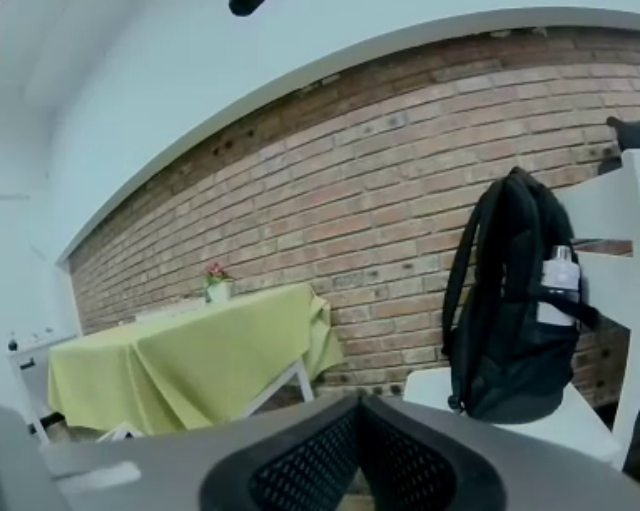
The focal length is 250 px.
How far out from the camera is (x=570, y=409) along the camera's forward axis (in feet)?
0.89

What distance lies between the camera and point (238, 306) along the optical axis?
56.2 cm

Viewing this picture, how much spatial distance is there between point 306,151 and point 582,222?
0.82m

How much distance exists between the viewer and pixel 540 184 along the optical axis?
36.7 centimetres

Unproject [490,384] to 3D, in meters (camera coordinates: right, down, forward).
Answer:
(0.296, 0.230, 0.348)

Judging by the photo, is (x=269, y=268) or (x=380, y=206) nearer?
(x=380, y=206)

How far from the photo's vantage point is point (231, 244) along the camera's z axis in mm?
1031

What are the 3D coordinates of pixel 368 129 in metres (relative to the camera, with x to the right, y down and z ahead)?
(0.147, -0.413, 0.772)

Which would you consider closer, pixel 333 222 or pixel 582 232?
pixel 582 232

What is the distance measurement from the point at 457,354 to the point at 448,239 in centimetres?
35.7

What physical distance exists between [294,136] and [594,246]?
0.92 metres

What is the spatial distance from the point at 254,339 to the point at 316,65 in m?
0.82

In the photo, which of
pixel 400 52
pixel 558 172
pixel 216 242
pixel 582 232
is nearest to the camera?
pixel 582 232

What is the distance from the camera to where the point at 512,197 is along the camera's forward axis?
1.228 ft

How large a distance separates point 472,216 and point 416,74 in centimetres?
51.7

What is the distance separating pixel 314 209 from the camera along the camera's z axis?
0.86 meters

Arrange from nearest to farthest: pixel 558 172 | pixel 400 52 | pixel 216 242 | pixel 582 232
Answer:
pixel 582 232
pixel 558 172
pixel 400 52
pixel 216 242

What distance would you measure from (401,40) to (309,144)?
45.1 centimetres

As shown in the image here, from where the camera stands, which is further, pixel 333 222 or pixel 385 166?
pixel 333 222

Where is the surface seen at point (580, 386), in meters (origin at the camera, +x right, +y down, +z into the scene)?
(0.833, 0.424, 0.490)

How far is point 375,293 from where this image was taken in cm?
78.5

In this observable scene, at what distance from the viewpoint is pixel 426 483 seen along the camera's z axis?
54 millimetres

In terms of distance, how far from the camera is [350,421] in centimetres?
8.9
